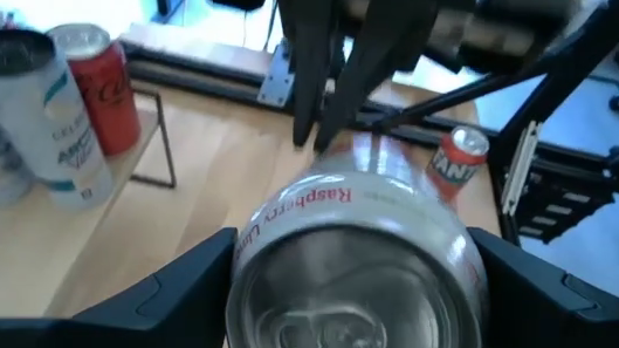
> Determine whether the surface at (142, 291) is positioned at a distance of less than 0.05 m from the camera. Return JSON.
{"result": false}
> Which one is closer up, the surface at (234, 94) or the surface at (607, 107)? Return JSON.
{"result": "surface at (234, 94)"}
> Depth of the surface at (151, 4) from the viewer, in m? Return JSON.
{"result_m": 2.289}
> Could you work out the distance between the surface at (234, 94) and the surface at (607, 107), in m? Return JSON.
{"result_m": 2.832}
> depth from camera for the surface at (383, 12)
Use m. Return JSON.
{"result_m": 0.171}
